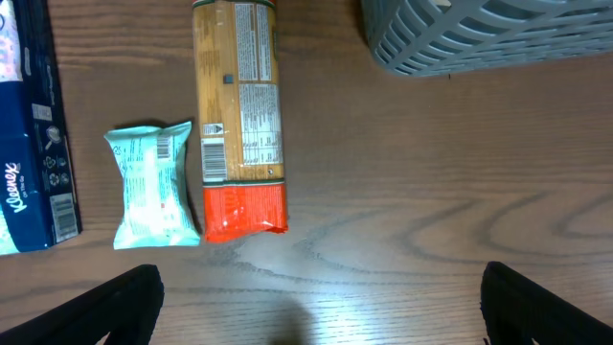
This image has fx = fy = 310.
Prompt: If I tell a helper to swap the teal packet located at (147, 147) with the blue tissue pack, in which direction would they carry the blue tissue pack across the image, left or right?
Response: right

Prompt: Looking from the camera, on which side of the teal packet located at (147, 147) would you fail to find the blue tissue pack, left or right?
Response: right

